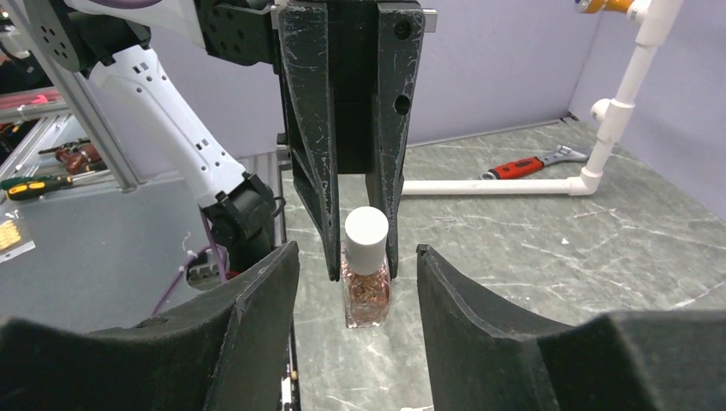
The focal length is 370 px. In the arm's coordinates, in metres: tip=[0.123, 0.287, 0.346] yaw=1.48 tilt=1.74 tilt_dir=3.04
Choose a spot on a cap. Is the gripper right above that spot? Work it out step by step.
Cap: at (366, 222)
Spot straight below the gripper: (355, 250)
Offset right in the picture ≈ 0.005 m
Offset up in the picture ≈ -0.004 m
Picture right, in the arm's axes = (cos(yaw), sin(yaw)) = (cos(1.48), sin(1.48)) = (0.091, 0.996)
Picture up, in the arm's axes = (-sin(yaw), cos(yaw)) = (-0.996, 0.091)
Move = offset right * picture right + offset up * picture up = 0.005 * (0.091, 0.996) + (-0.004) * (-0.996, 0.091) = (0.004, 0.005) m
New position = tip + move = (0.123, 0.287) + (0.004, 0.005) = (0.127, 0.292) m
Length of the move = sqrt(0.004^2 + 0.005^2) = 0.006 m
Lined up (within 0.02 m)? 0.006 < 0.02, so yes
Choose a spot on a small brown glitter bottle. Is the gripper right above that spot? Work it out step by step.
Small brown glitter bottle: at (364, 265)
Spot straight below the gripper: (355, 250)
Offset right in the picture ≈ 0.004 m
Offset up in the picture ≈ -0.008 m
Picture right, in the arm's axes = (cos(yaw), sin(yaw)) = (cos(1.48), sin(1.48)) = (0.091, 0.996)
Picture up, in the arm's axes = (-sin(yaw), cos(yaw)) = (-0.996, 0.091)
Move = offset right * picture right + offset up * picture up = 0.004 * (0.091, 0.996) + (-0.008) * (-0.996, 0.091) = (0.008, 0.003) m
New position = tip + move = (0.123, 0.287) + (0.008, 0.003) = (0.131, 0.290) m
Length of the move = sqrt(0.008^2 + 0.003^2) = 0.009 m
Lined up (within 0.02 m)? 0.009 < 0.02, so yes
